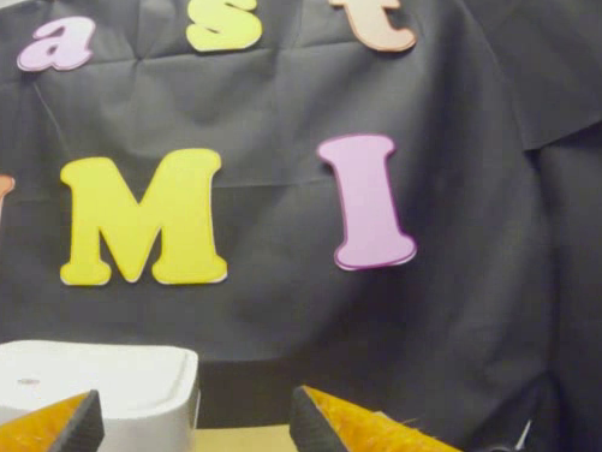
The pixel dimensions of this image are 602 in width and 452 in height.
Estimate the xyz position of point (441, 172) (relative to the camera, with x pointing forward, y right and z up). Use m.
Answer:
(0.762, 0.299, 0.123)

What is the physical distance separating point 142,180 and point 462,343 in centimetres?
76.2

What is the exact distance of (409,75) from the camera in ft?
2.588

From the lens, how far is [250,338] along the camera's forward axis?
26.99 inches

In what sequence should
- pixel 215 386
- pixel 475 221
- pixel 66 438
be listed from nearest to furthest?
pixel 66 438 → pixel 215 386 → pixel 475 221

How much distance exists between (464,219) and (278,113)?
1.507 ft

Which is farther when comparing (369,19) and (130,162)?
(369,19)

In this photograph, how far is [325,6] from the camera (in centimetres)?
83.3

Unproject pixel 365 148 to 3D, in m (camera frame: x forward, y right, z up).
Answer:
(0.757, 0.136, 0.174)

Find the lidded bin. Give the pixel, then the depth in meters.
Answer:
(142,438), 0.175 meters

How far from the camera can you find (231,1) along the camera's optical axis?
0.828m

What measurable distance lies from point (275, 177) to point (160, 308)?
0.366m

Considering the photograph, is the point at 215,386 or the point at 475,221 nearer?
the point at 215,386

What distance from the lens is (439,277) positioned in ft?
2.408

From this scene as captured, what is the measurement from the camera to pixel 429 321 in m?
0.726

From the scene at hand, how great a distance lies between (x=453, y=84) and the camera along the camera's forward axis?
791 mm

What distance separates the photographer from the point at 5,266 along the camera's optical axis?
25.34 inches

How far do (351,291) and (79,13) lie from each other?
3.525 ft
